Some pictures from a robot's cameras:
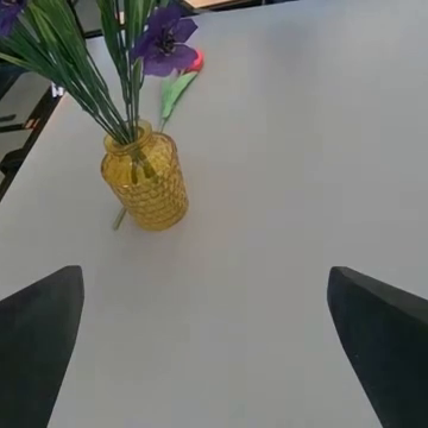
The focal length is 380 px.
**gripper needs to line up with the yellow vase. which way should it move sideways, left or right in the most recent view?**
left

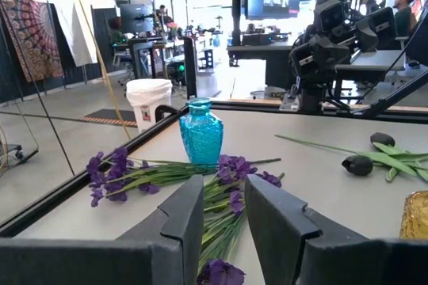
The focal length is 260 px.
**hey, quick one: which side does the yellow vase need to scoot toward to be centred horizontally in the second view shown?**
left

